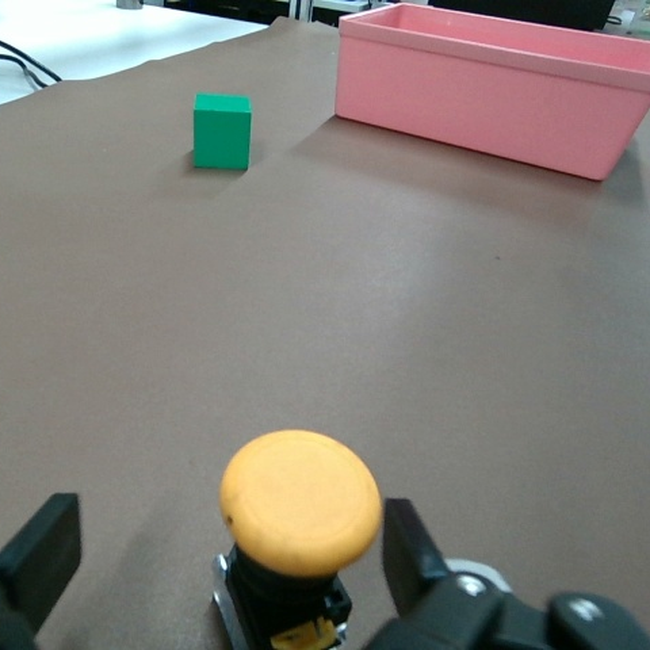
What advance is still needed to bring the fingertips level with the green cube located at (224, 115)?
28.8 centimeters
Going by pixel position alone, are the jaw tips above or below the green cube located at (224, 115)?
below
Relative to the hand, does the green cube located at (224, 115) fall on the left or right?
left
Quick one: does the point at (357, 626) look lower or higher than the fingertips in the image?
lower
